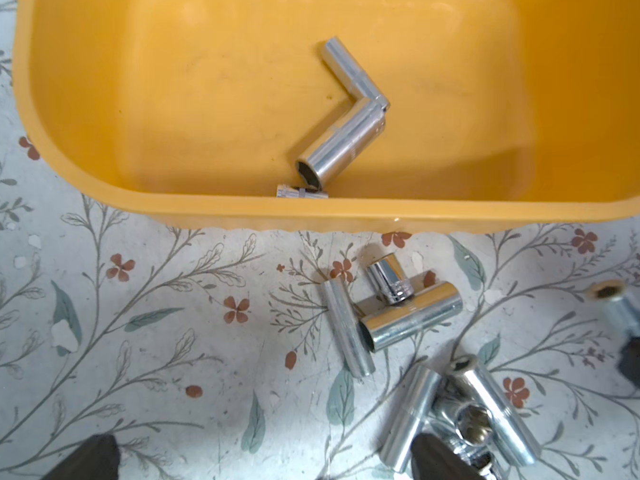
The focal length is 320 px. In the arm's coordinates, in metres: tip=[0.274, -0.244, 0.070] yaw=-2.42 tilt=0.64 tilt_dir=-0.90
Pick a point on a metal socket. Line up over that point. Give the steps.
Metal socket: pixel (345, 325)
Going straight down, the gripper lands at: (268, 402)
Error right in the image ≈ 0.038 m
Error up in the image ≈ 0.034 m
Image right, in the arm's axes = (cos(yaw), sin(yaw)) = (cos(-2.42), sin(-2.42)) = (-0.751, -0.661)
Image up, in the arm's axes = (-sin(yaw), cos(yaw)) = (0.661, -0.751)
Move = error right * image right + error up * image up = 0.038 * (-0.751, -0.661) + 0.034 * (0.661, -0.751) = (-0.006, -0.051) m
Goal = tip + move = (0.274, -0.244) + (-0.006, -0.051) = (0.268, -0.295) m
Distance to move = sqrt((-0.006)^2 + (-0.051)^2) = 0.051 m
Lined up to begin with (within 0.02 m)? 0.051 >= 0.02, so no
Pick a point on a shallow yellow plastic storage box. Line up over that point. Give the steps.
Shallow yellow plastic storage box: pixel (545, 89)
Going straight down, the gripper lands at: (268, 402)
Error right in the image ≈ 0.149 m
Error up in the image ≈ 0.151 m
Image right, in the arm's axes = (cos(yaw), sin(yaw)) = (cos(-2.42), sin(-2.42)) = (-0.751, -0.661)
Image up, in the arm's axes = (-sin(yaw), cos(yaw)) = (0.661, -0.751)
Move = error right * image right + error up * image up = 0.149 * (-0.751, -0.661) + 0.151 * (0.661, -0.751) = (-0.012, -0.212) m
Goal = tip + move = (0.274, -0.244) + (-0.012, -0.212) = (0.262, -0.456) m
Distance to move = sqrt((-0.012)^2 + (-0.212)^2) = 0.212 m
Lined up to begin with (within 0.02 m)? 0.212 >= 0.02, so no
